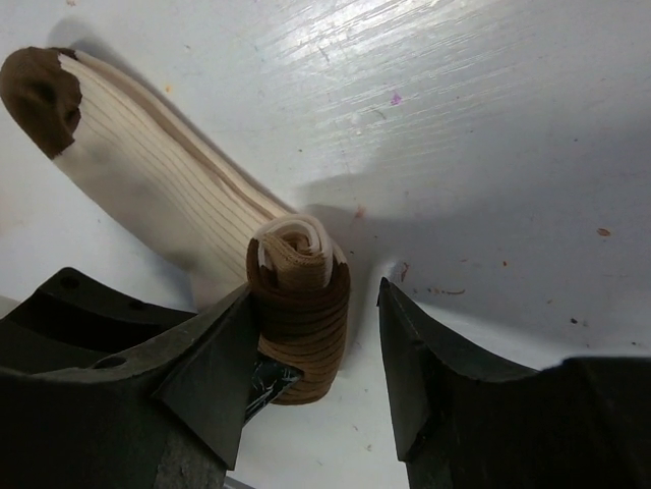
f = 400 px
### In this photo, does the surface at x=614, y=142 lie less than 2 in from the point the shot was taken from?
no

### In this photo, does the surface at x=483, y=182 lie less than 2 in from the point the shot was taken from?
no

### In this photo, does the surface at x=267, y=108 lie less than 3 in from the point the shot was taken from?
no

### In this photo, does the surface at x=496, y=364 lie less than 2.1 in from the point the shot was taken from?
no

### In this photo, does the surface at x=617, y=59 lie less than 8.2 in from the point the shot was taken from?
yes

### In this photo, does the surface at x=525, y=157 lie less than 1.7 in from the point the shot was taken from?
no

